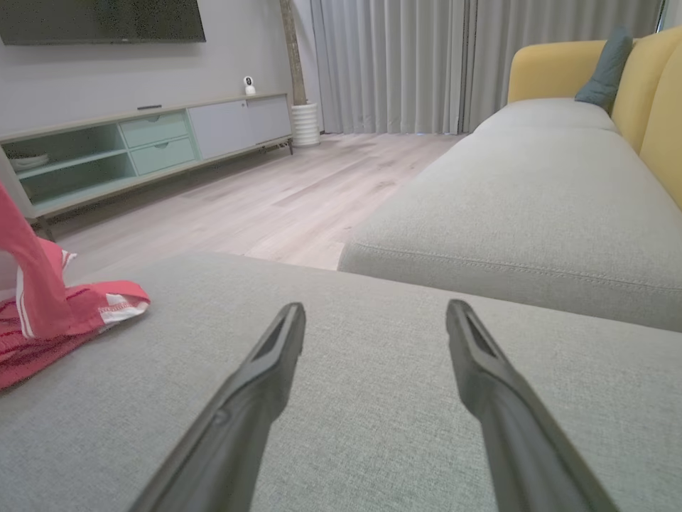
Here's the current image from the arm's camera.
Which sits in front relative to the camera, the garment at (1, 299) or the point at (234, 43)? The garment at (1, 299), I think.
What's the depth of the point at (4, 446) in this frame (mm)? Roughly 246 millimeters.
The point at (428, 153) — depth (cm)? Estimated at 271.4 centimeters.
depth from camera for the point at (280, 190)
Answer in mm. That's 2214 millimeters.
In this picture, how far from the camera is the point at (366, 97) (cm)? Approximately 380.4 centimeters.
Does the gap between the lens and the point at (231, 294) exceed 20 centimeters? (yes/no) yes
